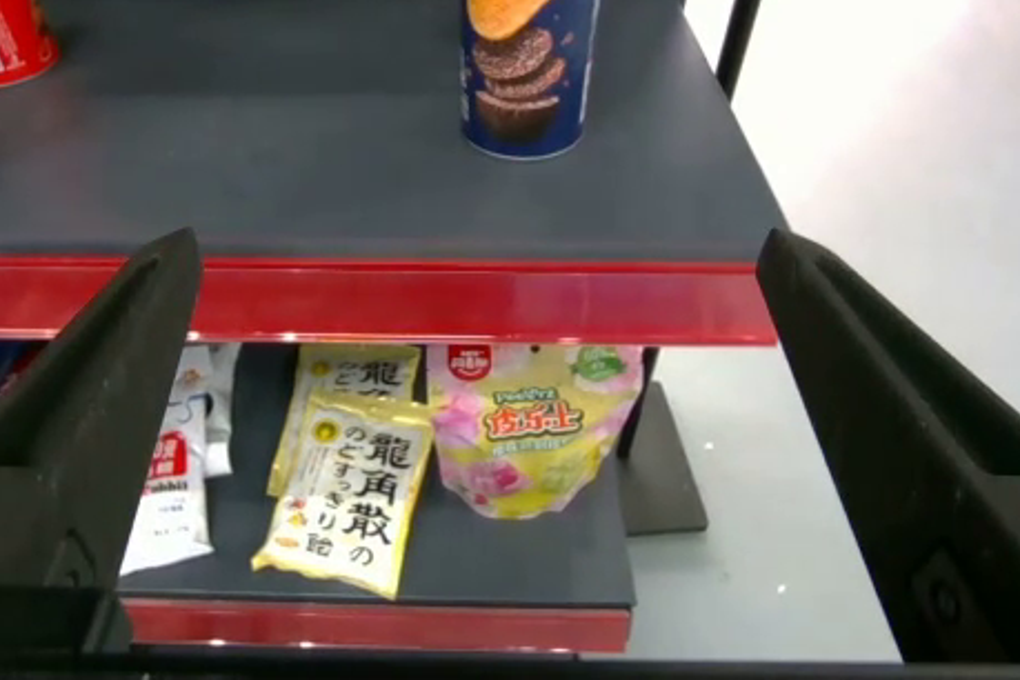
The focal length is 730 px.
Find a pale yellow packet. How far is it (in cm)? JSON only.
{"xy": [336, 538], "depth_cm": 66.9}
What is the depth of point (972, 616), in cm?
7.5
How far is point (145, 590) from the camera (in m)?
0.65
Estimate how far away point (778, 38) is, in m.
2.33
